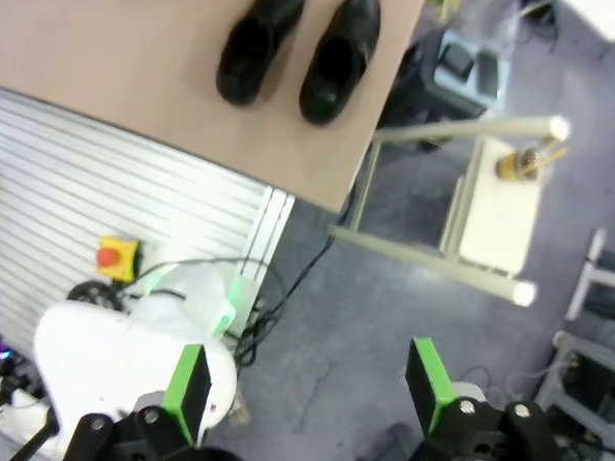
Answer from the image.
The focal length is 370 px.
The estimated depth of the emergency button near (114, 256) from the camera is 0.64 m.
From where the picture was taken, point (433, 227) is about 1.54 m away.
Measured from the camera, point (323, 293) is 1.51 m away.
Seen from the camera, point (468, 357) lies at a depth of 1.61 m.
The straight-line distance between point (468, 357) and the emergency button near (114, 256) is 1.59 m.
In this image, the depth of point (533, 152) is roughly 0.70 m.
The Euclidean distance from point (381, 281) to point (533, 152) measures 0.93 m.
The distance from point (556, 96) to point (6, 330) is 2.40 m.
